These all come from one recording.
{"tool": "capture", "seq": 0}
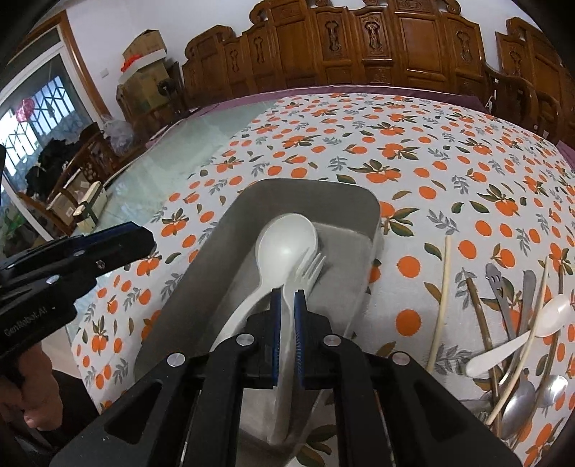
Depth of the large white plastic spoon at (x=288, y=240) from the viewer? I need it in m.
0.181 metres
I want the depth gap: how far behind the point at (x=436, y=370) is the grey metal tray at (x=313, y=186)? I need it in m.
0.073 metres
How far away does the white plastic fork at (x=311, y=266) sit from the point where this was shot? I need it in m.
0.174 metres
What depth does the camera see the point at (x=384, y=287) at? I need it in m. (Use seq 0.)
0.163 metres
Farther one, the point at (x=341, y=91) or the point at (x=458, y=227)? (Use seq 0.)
the point at (x=341, y=91)
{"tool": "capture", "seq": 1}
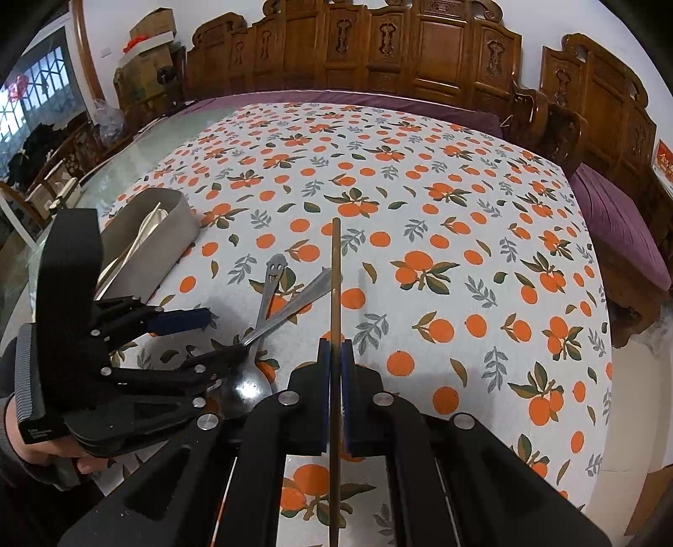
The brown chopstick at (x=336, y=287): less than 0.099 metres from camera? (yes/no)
no
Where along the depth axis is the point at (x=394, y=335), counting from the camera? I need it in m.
0.199 metres
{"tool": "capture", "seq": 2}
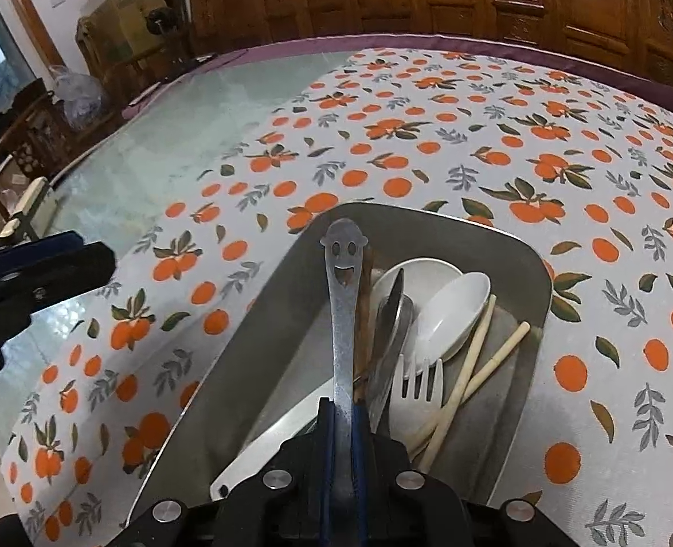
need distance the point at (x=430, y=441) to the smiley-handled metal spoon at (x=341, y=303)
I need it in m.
0.073 metres
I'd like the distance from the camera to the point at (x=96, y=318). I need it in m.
0.267 metres
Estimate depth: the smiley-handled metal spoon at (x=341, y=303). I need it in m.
0.140 metres
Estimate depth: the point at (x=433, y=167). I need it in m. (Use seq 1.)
0.335 metres
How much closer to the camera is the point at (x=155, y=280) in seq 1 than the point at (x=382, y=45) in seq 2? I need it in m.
0.685 metres
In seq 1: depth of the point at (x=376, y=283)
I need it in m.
0.227 metres
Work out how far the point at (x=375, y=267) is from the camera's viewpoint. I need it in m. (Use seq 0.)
0.176 metres
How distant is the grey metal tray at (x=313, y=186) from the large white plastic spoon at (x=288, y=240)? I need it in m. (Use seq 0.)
0.050 metres
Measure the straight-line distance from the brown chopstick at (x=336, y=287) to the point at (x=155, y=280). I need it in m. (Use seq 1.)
0.219 metres
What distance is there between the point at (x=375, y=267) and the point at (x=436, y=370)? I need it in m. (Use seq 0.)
0.100 metres
